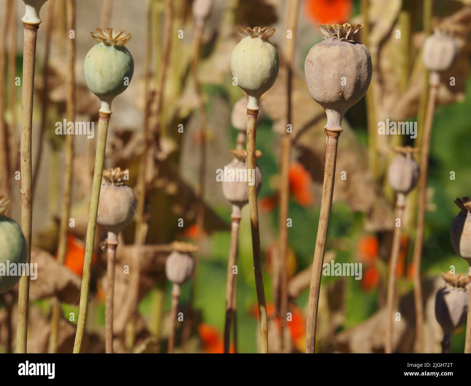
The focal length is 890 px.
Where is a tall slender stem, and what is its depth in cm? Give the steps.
Location: (26, 175)
Edges: (21, 351), (30, 24)
Apparent size = √((30 - 21)² + (351 - 24)²) = 327 px
Real size ≈ 19.5 cm
Depth = focal length × real size / apparent size = 890 × 19.5 / 327 = 53.1 cm
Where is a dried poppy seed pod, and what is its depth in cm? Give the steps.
Location: (338, 71)
Edges: (333, 128), (344, 24)
Apparent size = √((344 - 333)² + (128 - 24)²) = 105 px
Real size ≈ 6.2 cm
Depth = focal length × real size / apparent size = 890 × 6.2 / 105 = 52.6 cm
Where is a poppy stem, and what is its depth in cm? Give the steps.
Location: (423, 208)
Edges: (417, 349), (433, 72)
Apparent size = √((433 - 417)² + (349 - 72)²) = 277 px
Real size ≈ 25.0 cm
Depth = focal length × real size / apparent size = 890 × 25.0 / 277 = 80.3 cm
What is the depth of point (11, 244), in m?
0.49
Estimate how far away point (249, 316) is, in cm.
118.4
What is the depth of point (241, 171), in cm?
64.3
